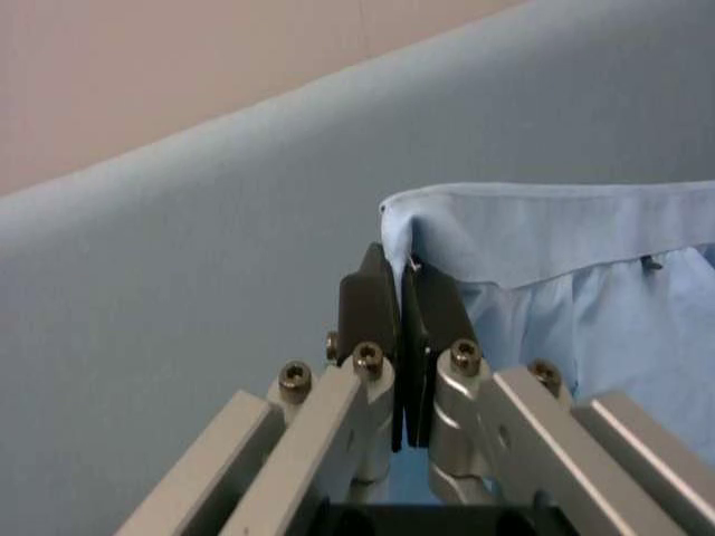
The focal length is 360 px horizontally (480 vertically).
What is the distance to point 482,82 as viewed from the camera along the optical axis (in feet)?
1.312

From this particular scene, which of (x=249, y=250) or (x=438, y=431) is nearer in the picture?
(x=438, y=431)

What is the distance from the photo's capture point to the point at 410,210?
13.4 cm

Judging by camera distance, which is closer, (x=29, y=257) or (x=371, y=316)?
(x=371, y=316)

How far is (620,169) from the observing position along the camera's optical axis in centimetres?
44.1

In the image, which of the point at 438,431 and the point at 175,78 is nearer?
the point at 438,431

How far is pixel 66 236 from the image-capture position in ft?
1.332

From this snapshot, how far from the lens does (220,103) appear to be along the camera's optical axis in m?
0.471

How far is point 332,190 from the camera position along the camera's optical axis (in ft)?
1.375

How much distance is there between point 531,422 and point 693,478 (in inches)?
0.99

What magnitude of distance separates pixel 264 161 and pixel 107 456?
1.256 ft

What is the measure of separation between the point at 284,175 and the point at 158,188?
14.1 centimetres

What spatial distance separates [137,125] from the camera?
465mm

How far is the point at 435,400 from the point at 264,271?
0.367 metres

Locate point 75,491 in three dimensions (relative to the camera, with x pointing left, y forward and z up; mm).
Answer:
(390, 506, -233)

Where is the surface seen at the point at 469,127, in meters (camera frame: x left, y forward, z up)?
(-0.133, 0.411, 0.123)

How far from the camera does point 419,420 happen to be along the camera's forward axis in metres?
0.103

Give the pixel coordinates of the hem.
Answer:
(581, 240)
